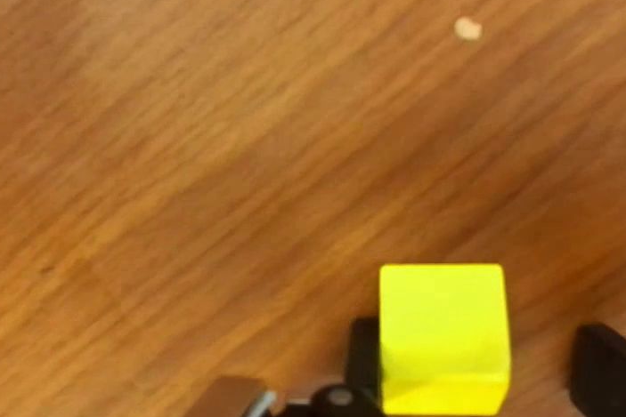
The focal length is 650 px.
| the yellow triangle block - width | 0.030 meters |
